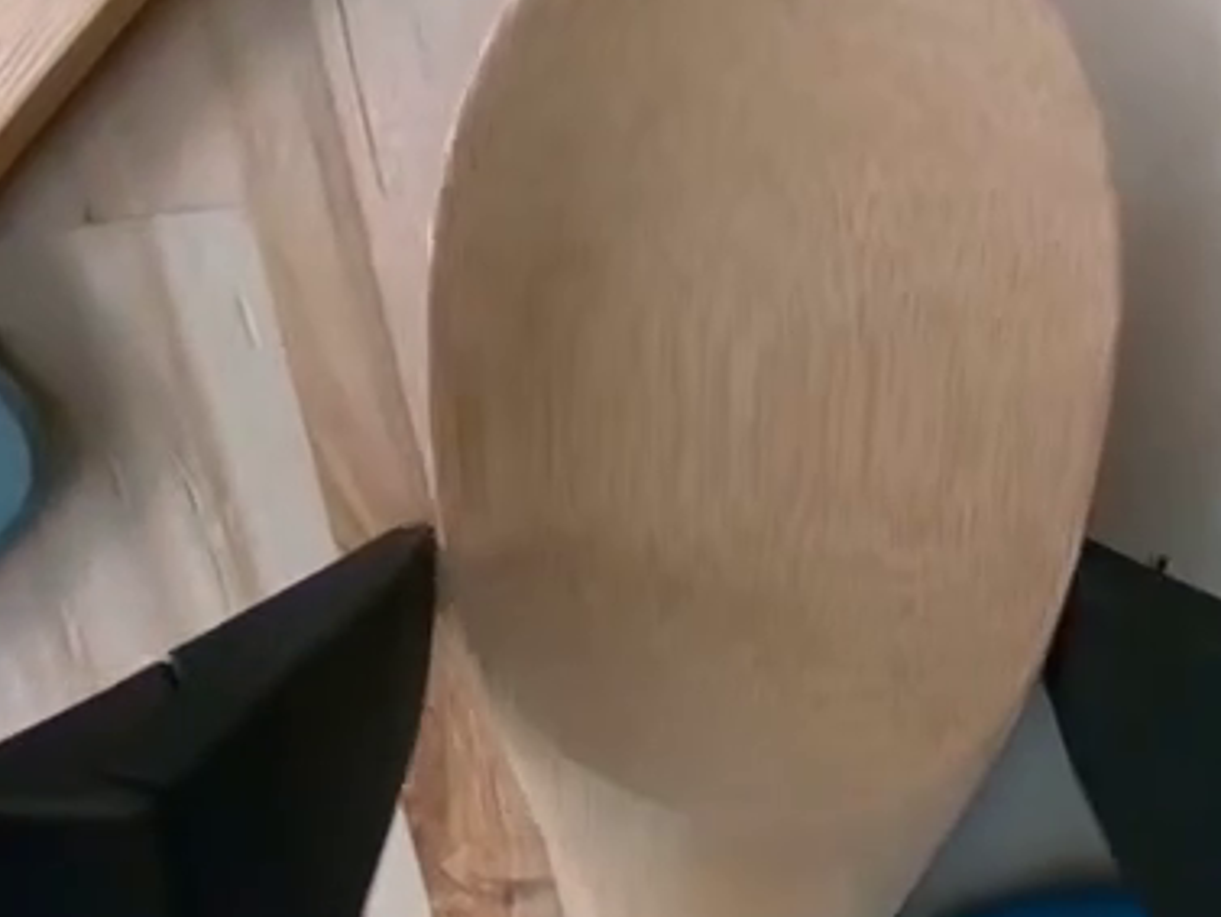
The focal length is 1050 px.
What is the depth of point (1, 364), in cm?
9.1
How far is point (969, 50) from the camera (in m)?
0.077
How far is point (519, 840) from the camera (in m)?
0.108
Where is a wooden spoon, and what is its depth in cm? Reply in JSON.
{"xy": [775, 244], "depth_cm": 8.3}
